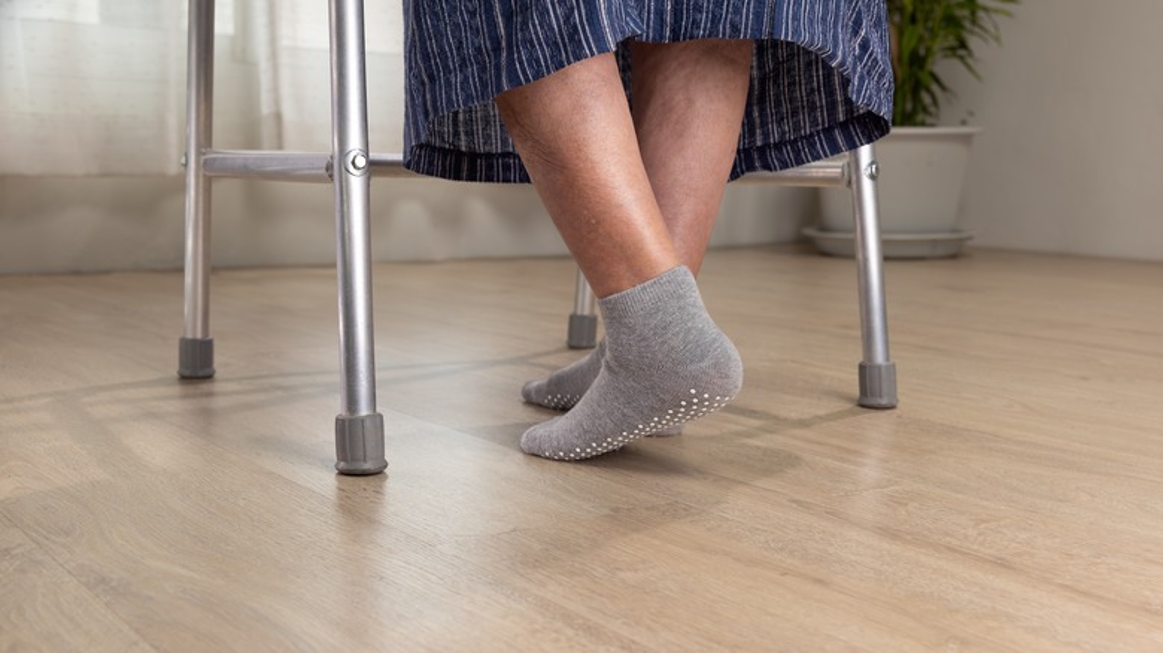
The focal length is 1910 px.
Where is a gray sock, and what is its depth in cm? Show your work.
Pixel: (646, 371)
Edges: (553, 458), (706, 313)
Apparent span = √((706 - 553)² + (458 - 313)²) = 211 px
True span ≈ 16.9 cm
Distance = focal length × true span / apparent span = 1910 × 16.9 / 211 = 153.0 cm
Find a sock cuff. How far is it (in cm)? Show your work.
Pixel: (650, 294)
Edges: (603, 310), (694, 279)
Apparent span = √((694 - 603)² + (310 - 279)²) = 96 px
True span ≈ 7.7 cm
Distance = focal length × true span / apparent span = 1910 × 7.7 / 96 = 153.2 cm
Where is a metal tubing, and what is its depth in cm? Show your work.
Pixel: (871, 285)
Edges: (862, 148), (880, 407)
Apparent span = √((880 - 862)² + (407 - 148)²) = 260 px
True span ≈ 26.0 cm
Distance = focal length × true span / apparent span = 1910 × 26.0 / 260 = 191.0 cm
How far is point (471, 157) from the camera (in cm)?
178.0
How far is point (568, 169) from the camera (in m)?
1.509
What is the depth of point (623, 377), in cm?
157.4
